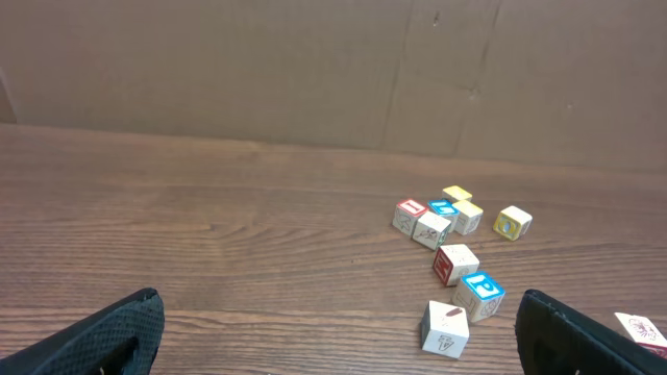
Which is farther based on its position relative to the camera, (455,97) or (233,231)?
(455,97)

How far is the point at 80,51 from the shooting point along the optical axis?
523 mm

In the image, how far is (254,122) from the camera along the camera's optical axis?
0.597 meters

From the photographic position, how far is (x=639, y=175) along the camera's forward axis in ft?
2.229

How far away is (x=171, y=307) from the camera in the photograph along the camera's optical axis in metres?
0.089

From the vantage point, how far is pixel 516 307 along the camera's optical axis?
8.5cm

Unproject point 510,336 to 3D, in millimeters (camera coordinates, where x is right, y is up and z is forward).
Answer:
(46, -39, 89)

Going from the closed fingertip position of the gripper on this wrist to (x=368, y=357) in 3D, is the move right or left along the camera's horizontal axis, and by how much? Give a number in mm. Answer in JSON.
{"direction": "right", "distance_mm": 27}

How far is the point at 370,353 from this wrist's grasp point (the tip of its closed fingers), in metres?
0.203

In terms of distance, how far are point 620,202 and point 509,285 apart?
1.216 ft

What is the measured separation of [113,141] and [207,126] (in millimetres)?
148

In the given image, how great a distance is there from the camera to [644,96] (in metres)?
0.625

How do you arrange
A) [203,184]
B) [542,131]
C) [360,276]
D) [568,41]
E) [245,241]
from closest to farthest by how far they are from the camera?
1. [360,276]
2. [245,241]
3. [203,184]
4. [568,41]
5. [542,131]

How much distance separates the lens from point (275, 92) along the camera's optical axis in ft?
1.881

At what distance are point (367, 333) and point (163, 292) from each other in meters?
0.182

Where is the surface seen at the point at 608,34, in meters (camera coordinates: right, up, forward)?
(0.459, 0.259, 0.564)

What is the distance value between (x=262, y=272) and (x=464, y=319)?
18.8 centimetres

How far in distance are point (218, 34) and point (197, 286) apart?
1.308 feet

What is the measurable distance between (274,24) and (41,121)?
17.13 inches

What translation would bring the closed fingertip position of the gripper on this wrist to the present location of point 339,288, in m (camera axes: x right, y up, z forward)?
(0.005, -0.062, 0.232)

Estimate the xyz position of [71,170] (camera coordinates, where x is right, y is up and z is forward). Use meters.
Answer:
(-0.356, 0.024, 0.451)

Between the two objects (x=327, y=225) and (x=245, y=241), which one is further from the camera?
(x=327, y=225)

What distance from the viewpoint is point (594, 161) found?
27.07 inches

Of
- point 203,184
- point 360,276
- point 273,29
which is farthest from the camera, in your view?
point 273,29

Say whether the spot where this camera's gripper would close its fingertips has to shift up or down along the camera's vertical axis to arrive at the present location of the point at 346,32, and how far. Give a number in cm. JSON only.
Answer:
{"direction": "up", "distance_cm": 28.0}

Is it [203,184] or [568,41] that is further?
[568,41]

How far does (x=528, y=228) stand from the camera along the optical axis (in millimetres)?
459
